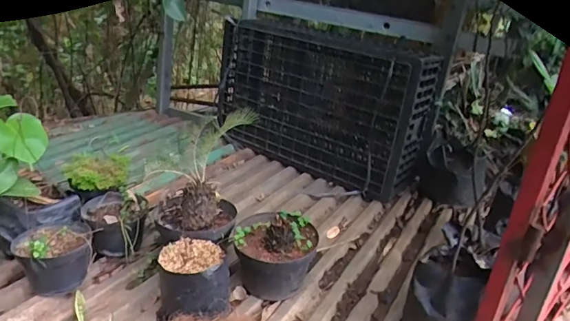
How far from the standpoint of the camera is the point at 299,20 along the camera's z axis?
5.984ft

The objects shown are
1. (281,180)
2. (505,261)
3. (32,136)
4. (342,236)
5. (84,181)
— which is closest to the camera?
(505,261)

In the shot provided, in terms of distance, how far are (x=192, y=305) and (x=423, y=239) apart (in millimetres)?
813

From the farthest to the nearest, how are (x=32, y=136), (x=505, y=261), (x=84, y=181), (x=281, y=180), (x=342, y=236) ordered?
(x=281, y=180)
(x=342, y=236)
(x=84, y=181)
(x=32, y=136)
(x=505, y=261)

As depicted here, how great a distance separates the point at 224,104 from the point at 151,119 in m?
0.405

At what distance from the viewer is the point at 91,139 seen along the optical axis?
5.987 ft

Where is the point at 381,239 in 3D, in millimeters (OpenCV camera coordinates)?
(312, 256, 1421)

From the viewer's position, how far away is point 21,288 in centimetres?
104.4

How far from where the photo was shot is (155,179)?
1.534 m

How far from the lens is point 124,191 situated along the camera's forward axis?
3.957 ft

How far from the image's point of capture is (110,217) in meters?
1.159

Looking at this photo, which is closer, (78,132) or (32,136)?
(32,136)

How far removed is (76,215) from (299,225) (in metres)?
0.581

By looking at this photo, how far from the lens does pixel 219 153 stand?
188.5 cm

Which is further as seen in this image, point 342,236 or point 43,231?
point 342,236

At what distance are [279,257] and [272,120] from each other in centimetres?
88.8

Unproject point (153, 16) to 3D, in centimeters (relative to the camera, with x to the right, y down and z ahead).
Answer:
(-78.8, -86.2, 261.8)

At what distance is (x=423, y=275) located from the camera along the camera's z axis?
2.997 ft

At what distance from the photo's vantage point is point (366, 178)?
5.325 ft

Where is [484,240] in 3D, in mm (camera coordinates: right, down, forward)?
(516, 205, 1131)

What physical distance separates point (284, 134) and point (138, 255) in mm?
837

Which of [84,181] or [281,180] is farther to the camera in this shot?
[281,180]

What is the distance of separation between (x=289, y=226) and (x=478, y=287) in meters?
0.442
